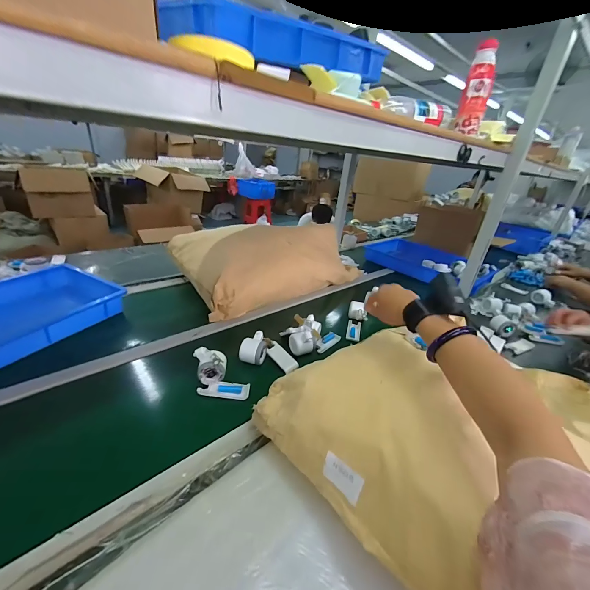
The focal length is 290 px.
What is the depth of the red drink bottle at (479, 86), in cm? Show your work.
Opposite edges: (494, 38), (465, 134)
Physical size ≈ 24.3 cm
Size in the image = √((494 - 465)² + (134 - 38)²) = 100 px
Depth = focal length × physical size / size in the image = 290 × 24.3 / 100 = 70.5 cm
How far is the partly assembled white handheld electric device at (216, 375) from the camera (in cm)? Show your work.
Opposite edges: (196, 388), (250, 388)
Physical size ≈ 11.4 cm
Size in the image = 250 - 196 = 54 px
Depth = focal length × physical size / size in the image = 290 × 11.4 / 54 = 61.2 cm
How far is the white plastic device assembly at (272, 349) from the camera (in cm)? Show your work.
Opposite edges: (239, 349), (298, 365)
Physical size ≈ 15.3 cm
Size in the image = √((298 - 239)² + (365 - 349)²) = 61 px
Depth = focal length × physical size / size in the image = 290 × 15.3 / 61 = 72.7 cm
